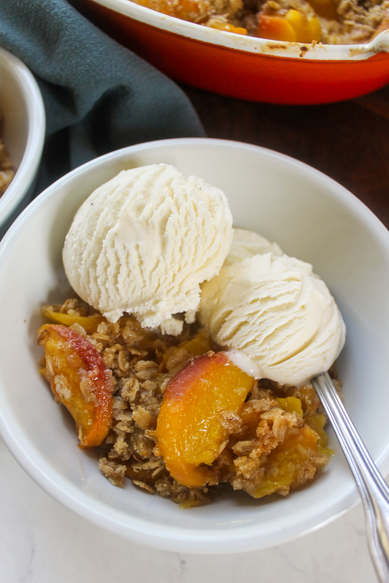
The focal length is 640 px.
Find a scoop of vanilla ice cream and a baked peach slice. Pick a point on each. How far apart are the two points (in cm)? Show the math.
Scoop of vanilla ice cream: at (147, 244), depth ~ 23.0 cm
Baked peach slice: at (199, 416), depth ~ 21.7 cm
Gap in the image plane ~ 6.2 cm
Depth gap = 23.0 - 21.7 = 1.3 cm
Distance = sqrt(gap in the image plane**2 + depth gap**2) = sqrt(6.2**2 + 1.3**2) = 6.3 cm
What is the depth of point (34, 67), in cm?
26.4
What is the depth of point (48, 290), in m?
0.253
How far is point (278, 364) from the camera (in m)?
0.237
